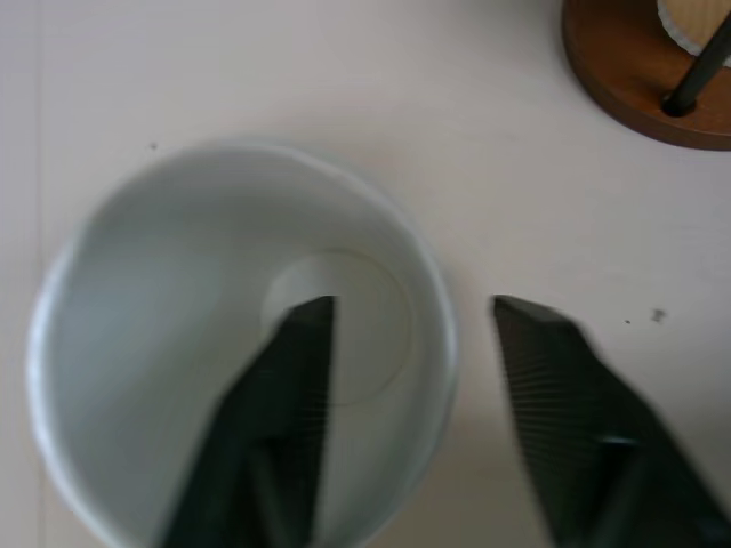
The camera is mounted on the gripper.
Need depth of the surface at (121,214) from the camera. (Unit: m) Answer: 0.091 metres.
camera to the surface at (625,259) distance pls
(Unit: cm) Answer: 14.9 centimetres.
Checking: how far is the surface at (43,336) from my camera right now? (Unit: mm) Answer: 88 millimetres.
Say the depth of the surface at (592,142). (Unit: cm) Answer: 15.9 centimetres.
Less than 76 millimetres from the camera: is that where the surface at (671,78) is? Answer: No.
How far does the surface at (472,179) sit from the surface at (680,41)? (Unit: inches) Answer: 3.2 inches.
